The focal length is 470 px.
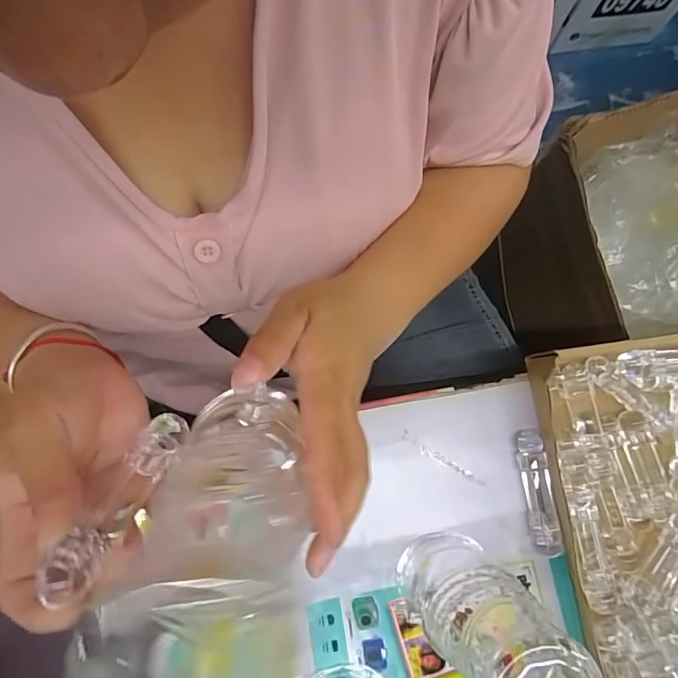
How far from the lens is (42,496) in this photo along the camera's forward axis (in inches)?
7.66

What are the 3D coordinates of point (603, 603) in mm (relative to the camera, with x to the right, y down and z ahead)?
(195, 195, 344)

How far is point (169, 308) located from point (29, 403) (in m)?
0.102

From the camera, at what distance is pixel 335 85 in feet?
0.751

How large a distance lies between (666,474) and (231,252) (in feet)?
1.244

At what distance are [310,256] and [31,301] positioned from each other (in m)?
0.174

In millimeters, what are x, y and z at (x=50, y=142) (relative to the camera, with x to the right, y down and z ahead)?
(-133, -91, 215)

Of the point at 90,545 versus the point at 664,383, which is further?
the point at 664,383

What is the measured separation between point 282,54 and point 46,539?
0.232 metres

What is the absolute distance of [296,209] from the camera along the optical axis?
0.876 ft

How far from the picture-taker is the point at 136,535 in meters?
0.200

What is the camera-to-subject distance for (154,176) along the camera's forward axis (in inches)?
9.84

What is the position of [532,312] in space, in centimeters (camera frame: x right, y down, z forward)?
(26.5, -3.7, 63.8)

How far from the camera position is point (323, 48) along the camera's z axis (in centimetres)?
21.7

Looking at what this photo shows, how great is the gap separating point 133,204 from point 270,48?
0.342ft

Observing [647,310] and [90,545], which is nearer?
[90,545]

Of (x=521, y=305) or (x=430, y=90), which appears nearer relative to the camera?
(x=430, y=90)

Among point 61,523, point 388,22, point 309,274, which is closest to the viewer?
point 61,523

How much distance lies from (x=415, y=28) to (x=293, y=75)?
6.4cm

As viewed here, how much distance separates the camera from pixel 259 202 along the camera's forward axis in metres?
0.258

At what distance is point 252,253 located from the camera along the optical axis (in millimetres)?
281

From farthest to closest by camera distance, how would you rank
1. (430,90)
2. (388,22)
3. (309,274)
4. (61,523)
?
1. (309,274)
2. (430,90)
3. (388,22)
4. (61,523)

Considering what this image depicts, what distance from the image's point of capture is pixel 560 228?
1.929 feet
